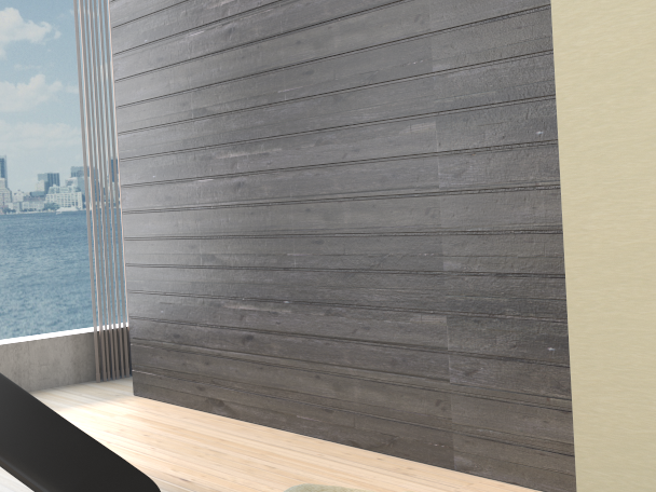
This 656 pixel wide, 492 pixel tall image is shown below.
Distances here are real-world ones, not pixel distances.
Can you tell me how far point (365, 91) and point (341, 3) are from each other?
1.08ft

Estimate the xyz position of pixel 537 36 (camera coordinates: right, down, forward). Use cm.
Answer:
(59, -60, 276)

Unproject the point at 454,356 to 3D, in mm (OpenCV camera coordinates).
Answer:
(396, 348, 3074)

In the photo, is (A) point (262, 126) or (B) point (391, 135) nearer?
(B) point (391, 135)

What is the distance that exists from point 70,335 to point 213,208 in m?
1.43

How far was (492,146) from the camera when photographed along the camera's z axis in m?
2.91

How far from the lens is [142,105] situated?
433 centimetres

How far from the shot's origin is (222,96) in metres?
3.87

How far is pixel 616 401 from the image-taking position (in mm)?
1664

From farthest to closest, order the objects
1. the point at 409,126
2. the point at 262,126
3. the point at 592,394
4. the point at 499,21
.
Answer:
1. the point at 262,126
2. the point at 409,126
3. the point at 499,21
4. the point at 592,394

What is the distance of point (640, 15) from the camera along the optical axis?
5.17 feet

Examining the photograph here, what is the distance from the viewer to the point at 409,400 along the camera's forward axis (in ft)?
10.6

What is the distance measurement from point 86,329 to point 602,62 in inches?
157

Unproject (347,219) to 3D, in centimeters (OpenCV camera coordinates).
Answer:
(7, -9, 339)

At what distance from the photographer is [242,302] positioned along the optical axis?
3878 millimetres

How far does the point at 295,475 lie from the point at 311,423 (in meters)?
0.50

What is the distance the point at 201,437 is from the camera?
145 inches

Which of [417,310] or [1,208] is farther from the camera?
[1,208]

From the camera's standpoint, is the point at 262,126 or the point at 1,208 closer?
the point at 262,126

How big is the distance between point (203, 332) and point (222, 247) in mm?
408

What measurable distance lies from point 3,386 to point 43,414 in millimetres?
151

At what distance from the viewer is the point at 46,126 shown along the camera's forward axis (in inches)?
1275

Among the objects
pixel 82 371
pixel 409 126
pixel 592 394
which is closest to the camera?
pixel 592 394
